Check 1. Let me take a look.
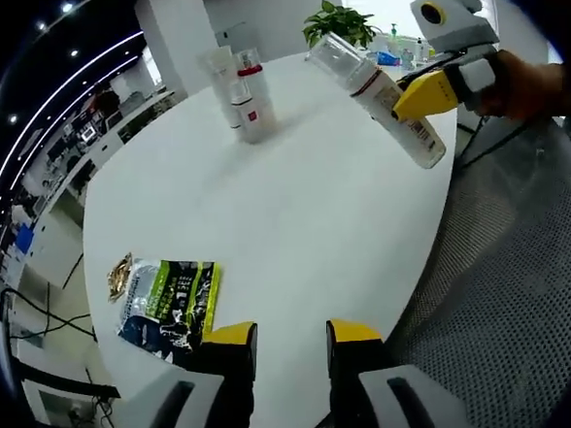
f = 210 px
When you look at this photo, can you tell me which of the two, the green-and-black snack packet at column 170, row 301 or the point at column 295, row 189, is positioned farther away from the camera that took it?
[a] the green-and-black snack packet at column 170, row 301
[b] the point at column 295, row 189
b
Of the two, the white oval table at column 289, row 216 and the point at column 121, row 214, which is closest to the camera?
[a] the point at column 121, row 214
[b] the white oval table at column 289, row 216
b
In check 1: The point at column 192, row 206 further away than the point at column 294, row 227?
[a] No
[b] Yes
b
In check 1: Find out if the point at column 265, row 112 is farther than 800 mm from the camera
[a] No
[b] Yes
a
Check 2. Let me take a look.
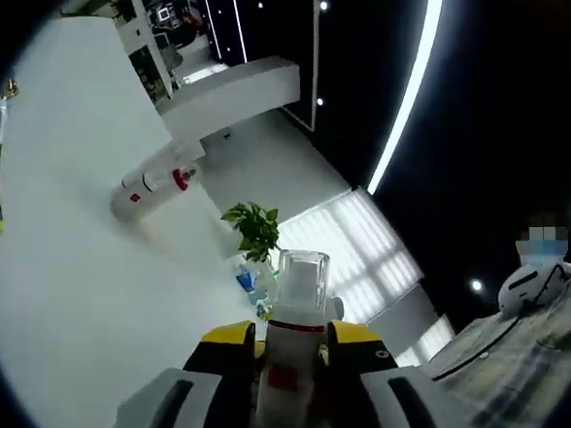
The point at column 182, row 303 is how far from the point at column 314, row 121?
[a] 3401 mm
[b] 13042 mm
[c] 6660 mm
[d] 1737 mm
a
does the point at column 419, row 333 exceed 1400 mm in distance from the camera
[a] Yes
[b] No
a
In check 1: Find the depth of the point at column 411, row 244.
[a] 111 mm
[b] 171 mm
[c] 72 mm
b
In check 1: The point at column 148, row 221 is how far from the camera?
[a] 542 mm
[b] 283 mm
b
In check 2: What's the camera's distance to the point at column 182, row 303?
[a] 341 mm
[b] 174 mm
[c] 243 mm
a
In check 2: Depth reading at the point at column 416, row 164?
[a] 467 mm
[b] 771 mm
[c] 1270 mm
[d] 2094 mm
d
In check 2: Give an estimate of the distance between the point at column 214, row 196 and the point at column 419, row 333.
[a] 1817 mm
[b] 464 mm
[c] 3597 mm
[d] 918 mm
c
